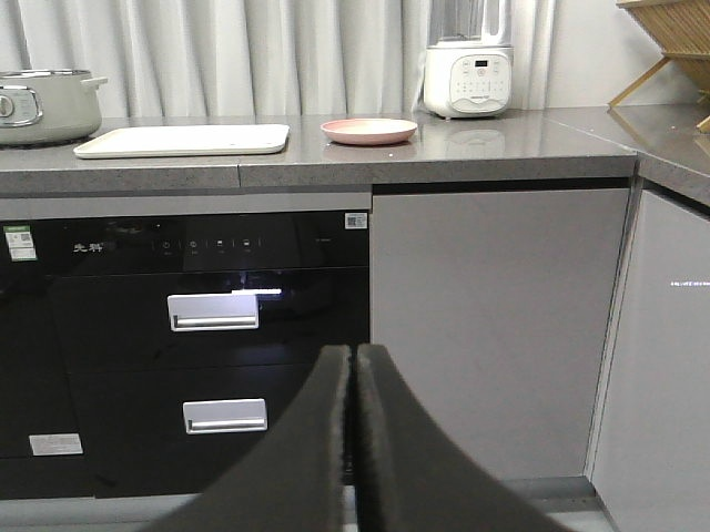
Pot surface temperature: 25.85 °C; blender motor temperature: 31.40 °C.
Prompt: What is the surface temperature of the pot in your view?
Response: 25.85 °C

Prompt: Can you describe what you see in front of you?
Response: I see a kitchen counter with a pot, a white cutting board, a pink plate, a white blender and part of a wooden rack on top, above a black built-in appliance and grey cabinet panels.

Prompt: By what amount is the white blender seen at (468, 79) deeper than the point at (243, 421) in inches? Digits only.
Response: 6.7

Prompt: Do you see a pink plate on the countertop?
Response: Yes, there is one.

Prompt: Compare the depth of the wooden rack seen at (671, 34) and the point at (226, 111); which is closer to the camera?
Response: wooden rack seen at (671, 34)

